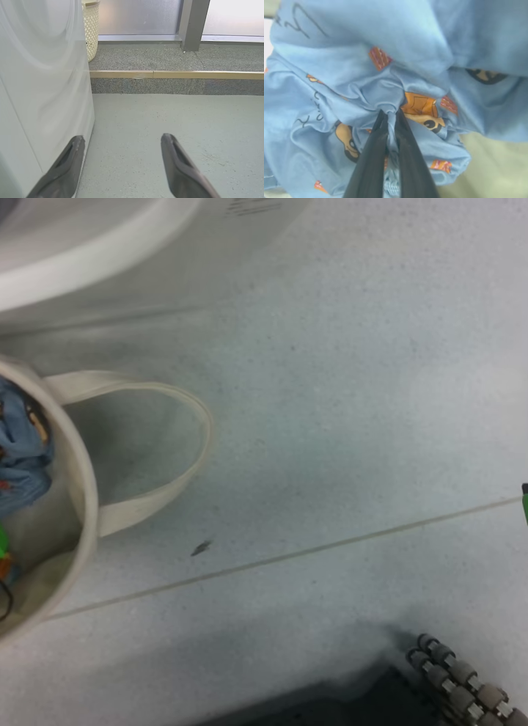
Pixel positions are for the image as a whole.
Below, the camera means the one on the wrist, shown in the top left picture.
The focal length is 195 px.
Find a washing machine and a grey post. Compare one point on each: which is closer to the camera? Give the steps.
Washing machine: at (0, 90), depth ≈ 21.3 cm
Grey post: at (194, 10), depth ≈ 89.1 cm
Comparison: 21.3 < 89.1
Closer: washing machine
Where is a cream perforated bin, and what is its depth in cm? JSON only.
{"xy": [90, 26], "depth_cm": 77.9}
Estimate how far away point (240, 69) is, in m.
0.886
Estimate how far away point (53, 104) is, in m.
0.355
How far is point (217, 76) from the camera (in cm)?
88.8
